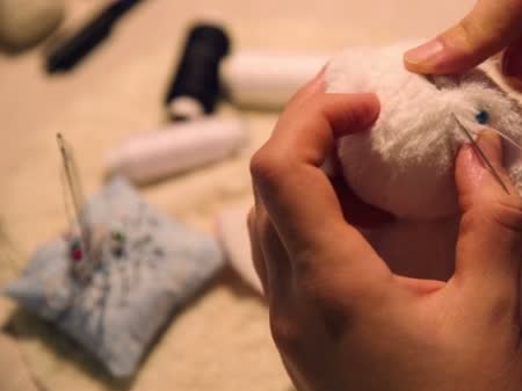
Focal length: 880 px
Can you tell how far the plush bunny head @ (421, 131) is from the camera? 24.0 centimetres
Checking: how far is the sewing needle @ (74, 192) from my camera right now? 35.6 centimetres
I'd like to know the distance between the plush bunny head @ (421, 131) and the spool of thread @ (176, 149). 15.0 centimetres
